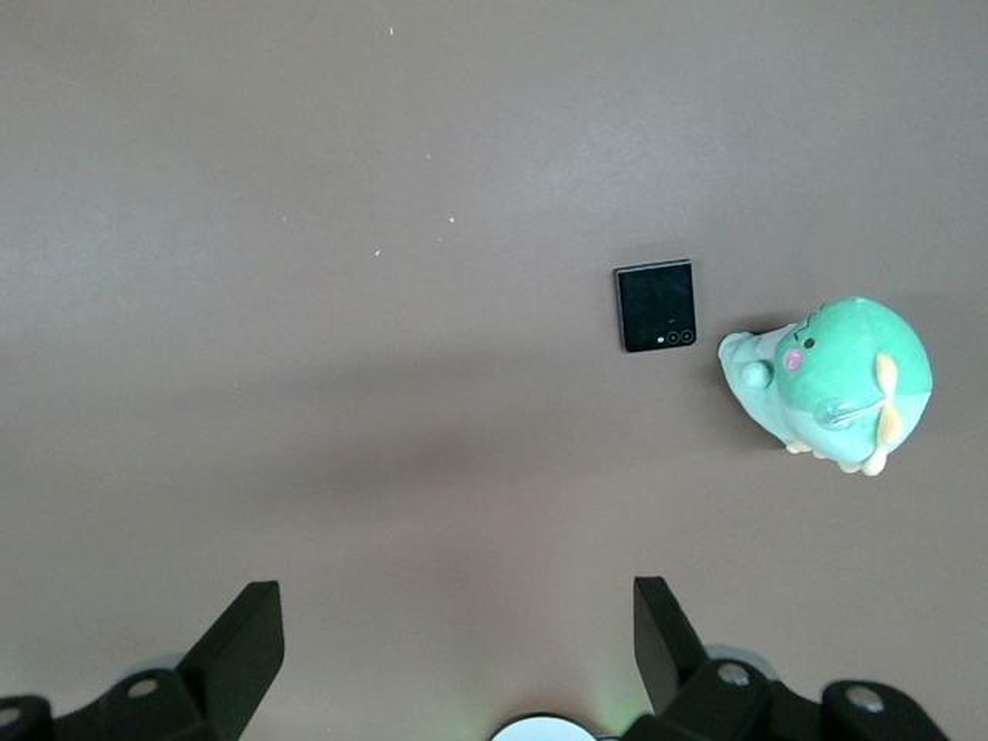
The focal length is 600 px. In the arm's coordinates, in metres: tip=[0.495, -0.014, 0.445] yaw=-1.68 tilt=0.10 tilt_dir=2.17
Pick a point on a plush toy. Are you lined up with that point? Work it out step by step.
Plush toy: pixel (832, 382)
Where the gripper would land: (516, 351)
Error right in the image ≈ 0.231 m
Error up in the image ≈ 0.001 m
Image right, in the arm's axes = (cos(yaw), sin(yaw)) = (cos(-1.68), sin(-1.68)) = (-0.109, -0.994)
Image up, in the arm's axes = (-sin(yaw), cos(yaw)) = (0.994, -0.109)
Move = error right × image right + error up × image up = 0.231 × (-0.109, -0.994) + 0.001 × (0.994, -0.109) = (-0.024, -0.230) m
Goal = tip + move = (0.495, -0.014) + (-0.024, -0.230) = (0.471, -0.244) m
Length of the move = √((-0.024)² + (-0.230)²) = 0.231 m
Lined up (within 0.02 m)? 0.231 ≥ 0.02, so no
